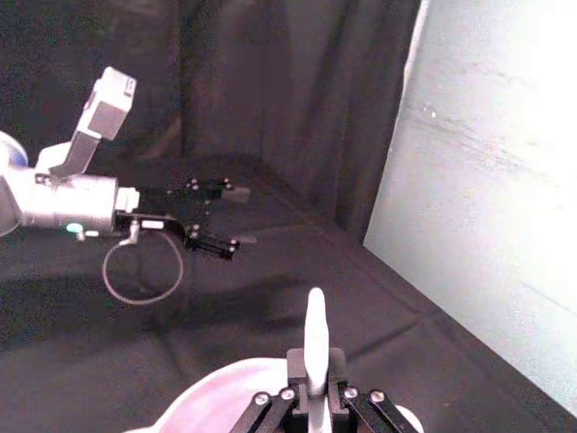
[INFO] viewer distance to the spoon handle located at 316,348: 14.5 cm
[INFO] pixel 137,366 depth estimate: 38.0 cm
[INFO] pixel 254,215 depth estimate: 69.3 cm
